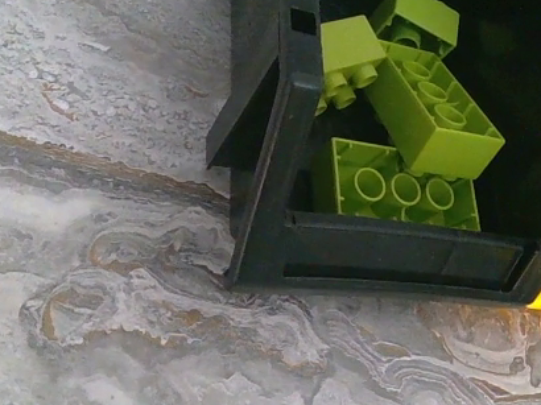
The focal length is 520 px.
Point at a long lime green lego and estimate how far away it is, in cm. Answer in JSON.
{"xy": [442, 133], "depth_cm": 18.0}
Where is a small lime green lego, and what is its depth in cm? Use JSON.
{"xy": [409, 17], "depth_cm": 21.0}
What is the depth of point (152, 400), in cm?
16.5
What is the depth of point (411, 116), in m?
0.187
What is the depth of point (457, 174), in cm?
19.7
